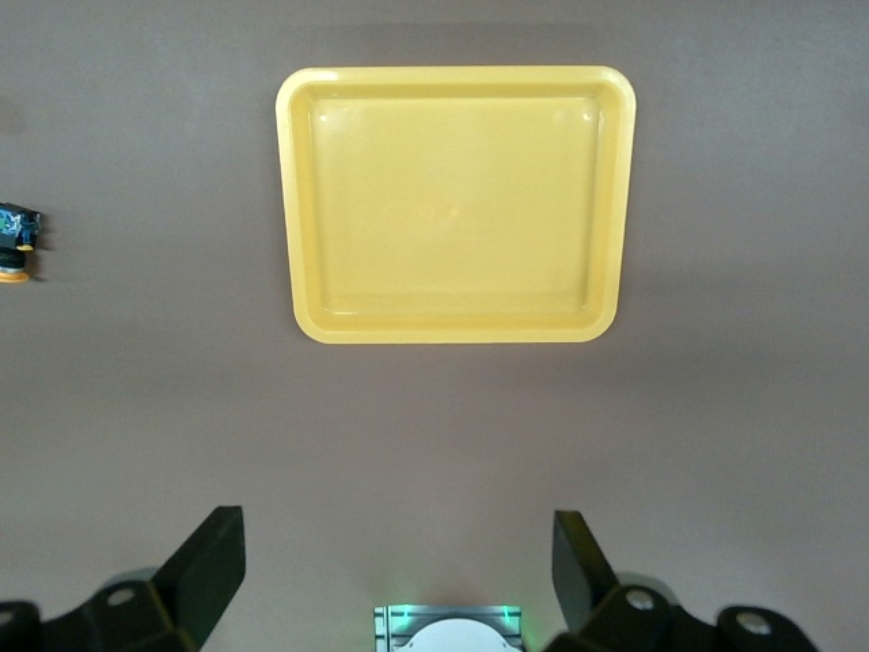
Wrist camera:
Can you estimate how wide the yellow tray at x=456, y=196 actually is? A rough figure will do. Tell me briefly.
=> The yellow tray at x=456, y=196 measures 33 centimetres across.
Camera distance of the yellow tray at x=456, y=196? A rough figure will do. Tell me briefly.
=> From the viewpoint of this photo, the yellow tray at x=456, y=196 is 54 centimetres away.
